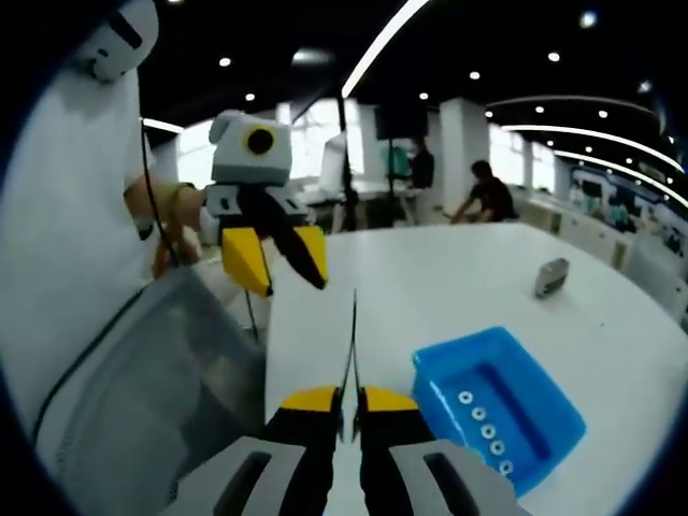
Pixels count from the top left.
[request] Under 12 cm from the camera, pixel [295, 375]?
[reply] no
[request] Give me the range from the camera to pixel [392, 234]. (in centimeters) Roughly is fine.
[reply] 73 cm
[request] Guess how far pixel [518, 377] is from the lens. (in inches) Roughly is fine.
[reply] 7 in
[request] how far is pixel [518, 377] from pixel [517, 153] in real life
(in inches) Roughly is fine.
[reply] 232 in
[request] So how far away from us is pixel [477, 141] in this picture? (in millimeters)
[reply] 2816 mm
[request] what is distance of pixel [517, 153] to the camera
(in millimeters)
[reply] 3603 mm
